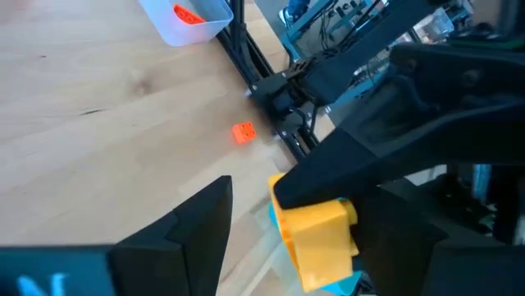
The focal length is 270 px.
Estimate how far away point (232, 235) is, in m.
0.409
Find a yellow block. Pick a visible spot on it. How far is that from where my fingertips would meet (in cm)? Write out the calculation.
Where the fingertips would meet: pixel (286, 192), depth: about 10.9 cm
Yellow block: pixel (314, 225), depth: about 8.5 cm
Ahead = object depth - fingertip depth = 8.5 - 10.9 = -2.4 cm
Right of the fingertips: about 0.7 cm
Down from the fingertips: about 0.7 cm
Straight-line distance = sqrt(ahead^2 + right^2 + down^2) = sqrt((-2.4)^2 + 0.7^2 + 0.7^2) = 2.6 cm
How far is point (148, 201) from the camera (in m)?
0.352
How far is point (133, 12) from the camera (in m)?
0.441
